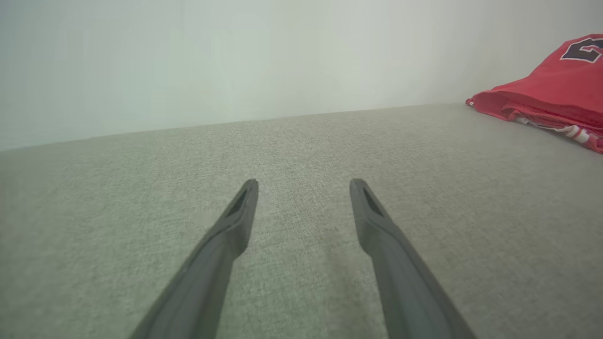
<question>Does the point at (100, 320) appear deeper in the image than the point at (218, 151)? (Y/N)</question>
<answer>N.</answer>
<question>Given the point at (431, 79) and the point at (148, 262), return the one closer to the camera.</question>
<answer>The point at (148, 262).</answer>
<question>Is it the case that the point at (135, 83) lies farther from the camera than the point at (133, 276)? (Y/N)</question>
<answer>Y.</answer>
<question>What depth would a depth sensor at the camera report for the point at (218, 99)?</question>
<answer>431 millimetres.</answer>
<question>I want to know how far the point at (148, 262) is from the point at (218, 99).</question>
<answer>380 millimetres.</answer>
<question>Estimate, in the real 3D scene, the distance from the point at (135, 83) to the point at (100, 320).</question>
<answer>412 millimetres.</answer>
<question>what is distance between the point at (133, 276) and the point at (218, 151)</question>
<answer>126 millimetres.</answer>
